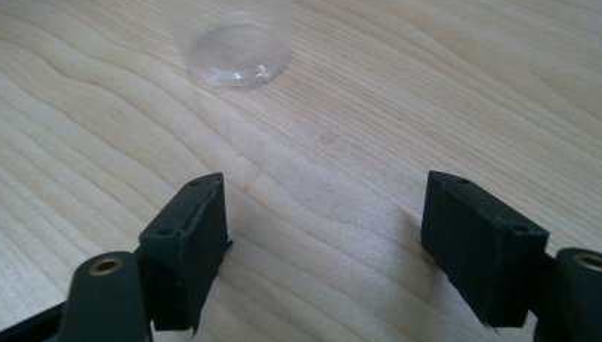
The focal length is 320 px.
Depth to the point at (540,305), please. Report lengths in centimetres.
6.5 centimetres
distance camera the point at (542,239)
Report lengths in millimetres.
63 millimetres
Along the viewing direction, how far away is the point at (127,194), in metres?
0.114 metres
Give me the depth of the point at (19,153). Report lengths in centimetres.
12.2 centimetres
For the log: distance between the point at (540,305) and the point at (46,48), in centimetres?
21.3 centimetres
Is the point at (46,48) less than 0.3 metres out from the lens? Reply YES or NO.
YES
